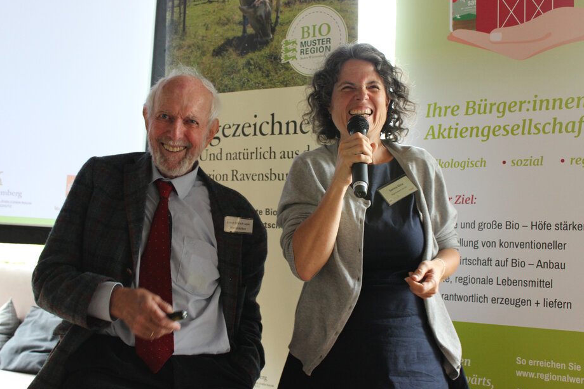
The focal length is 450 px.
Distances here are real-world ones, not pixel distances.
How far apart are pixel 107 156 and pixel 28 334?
2.12 metres

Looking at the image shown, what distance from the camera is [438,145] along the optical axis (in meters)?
2.39

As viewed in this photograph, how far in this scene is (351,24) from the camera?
255 centimetres

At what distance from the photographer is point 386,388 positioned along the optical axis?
1312 millimetres

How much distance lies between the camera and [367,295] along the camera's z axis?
1.41 m

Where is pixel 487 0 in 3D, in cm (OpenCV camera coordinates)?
(100, -99, 227)

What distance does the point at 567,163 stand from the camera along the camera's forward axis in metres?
2.13

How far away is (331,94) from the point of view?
1.70 meters

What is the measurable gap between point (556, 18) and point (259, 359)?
2.08 metres

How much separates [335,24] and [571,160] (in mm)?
1436

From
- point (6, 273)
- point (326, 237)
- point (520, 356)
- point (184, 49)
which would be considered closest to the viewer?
point (326, 237)

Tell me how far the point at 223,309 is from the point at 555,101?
1.83 m

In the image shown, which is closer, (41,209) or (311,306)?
(311,306)

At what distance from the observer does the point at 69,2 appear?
11.7 ft

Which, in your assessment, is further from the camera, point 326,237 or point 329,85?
point 329,85

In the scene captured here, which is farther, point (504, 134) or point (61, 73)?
point (61, 73)

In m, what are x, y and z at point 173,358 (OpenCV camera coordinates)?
(-0.40, 0.56, 1.52)

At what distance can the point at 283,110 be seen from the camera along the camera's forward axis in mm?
2703

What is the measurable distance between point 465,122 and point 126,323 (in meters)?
1.87

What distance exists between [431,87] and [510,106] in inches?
16.1

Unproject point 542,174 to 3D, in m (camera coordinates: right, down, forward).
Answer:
(1.22, -0.10, 2.16)

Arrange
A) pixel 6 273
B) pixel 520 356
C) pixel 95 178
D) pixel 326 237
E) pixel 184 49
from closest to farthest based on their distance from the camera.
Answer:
pixel 326 237
pixel 95 178
pixel 520 356
pixel 184 49
pixel 6 273

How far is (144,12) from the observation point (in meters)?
3.50
